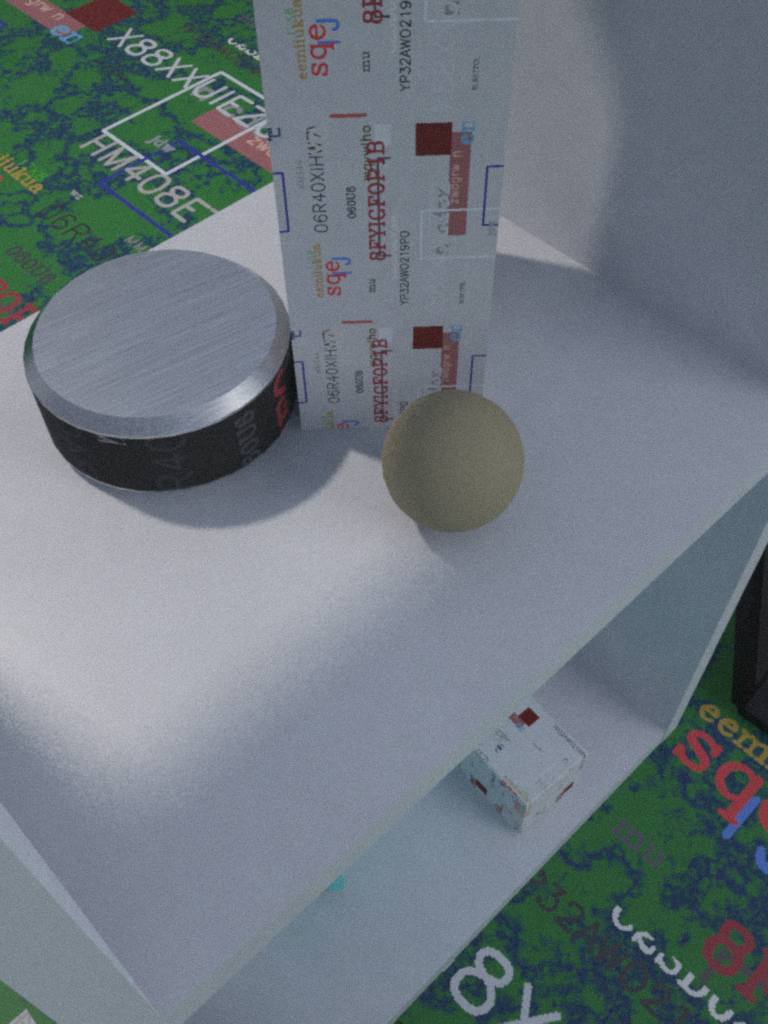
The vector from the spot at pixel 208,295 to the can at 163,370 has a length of 3.6 cm.
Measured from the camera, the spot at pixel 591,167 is 36.4 cm away.
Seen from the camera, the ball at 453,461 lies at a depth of 28.8 cm.
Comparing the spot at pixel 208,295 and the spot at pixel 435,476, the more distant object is the spot at pixel 208,295.
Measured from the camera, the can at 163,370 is 31.5 cm away.
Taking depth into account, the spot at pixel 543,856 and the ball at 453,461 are 29.9 cm apart.
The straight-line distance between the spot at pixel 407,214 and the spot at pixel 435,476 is 7.2 cm.
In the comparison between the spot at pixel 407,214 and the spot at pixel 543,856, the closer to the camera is the spot at pixel 407,214.
